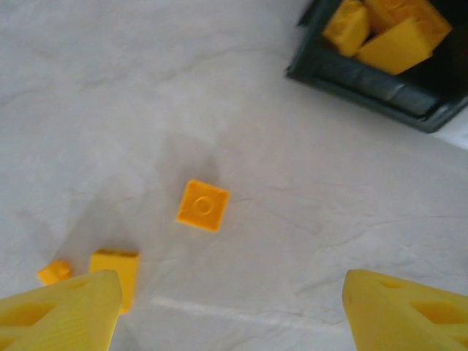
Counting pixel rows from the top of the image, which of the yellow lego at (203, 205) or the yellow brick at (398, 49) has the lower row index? The yellow brick.
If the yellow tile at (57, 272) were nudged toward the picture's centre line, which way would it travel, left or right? Right.
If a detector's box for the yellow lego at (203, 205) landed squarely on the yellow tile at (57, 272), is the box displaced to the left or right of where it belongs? Left.
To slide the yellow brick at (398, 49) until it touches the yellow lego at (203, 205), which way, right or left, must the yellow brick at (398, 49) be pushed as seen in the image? Left.
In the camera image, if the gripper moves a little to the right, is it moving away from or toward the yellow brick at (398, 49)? Toward.
